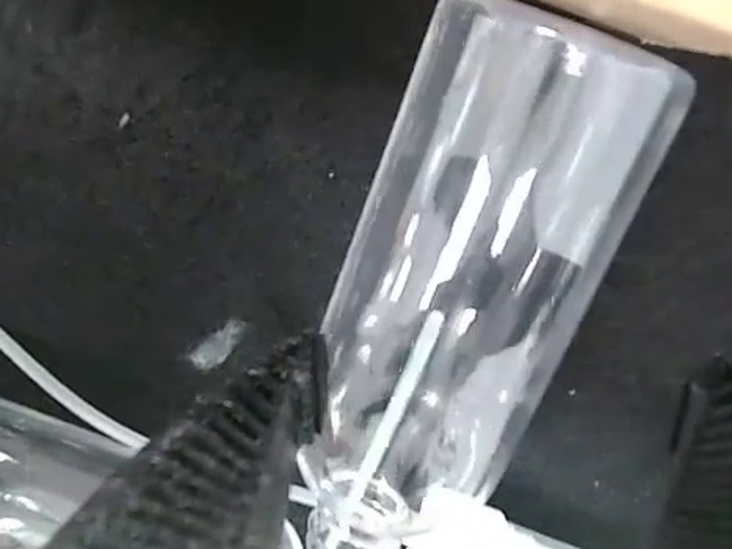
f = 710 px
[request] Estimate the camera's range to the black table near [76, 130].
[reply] 5.7 inches
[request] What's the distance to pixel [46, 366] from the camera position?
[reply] 6.5 inches
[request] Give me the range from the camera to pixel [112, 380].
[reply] 6.4 inches
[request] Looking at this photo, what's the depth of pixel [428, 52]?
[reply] 5.1 inches
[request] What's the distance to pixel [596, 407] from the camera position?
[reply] 6.1 inches
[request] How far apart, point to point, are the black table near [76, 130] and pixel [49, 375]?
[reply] 2.3 inches
